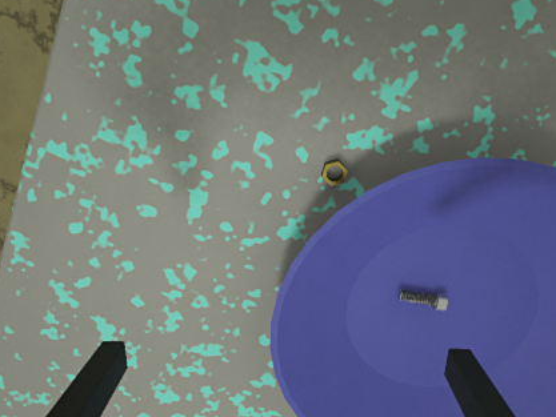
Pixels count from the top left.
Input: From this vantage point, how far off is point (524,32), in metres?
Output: 0.144 m
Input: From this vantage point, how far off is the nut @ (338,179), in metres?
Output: 0.165 m
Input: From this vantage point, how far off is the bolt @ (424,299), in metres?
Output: 0.178 m
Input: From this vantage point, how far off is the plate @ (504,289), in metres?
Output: 0.181 m
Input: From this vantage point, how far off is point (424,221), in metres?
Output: 0.168 m
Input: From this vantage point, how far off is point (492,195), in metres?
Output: 0.154 m
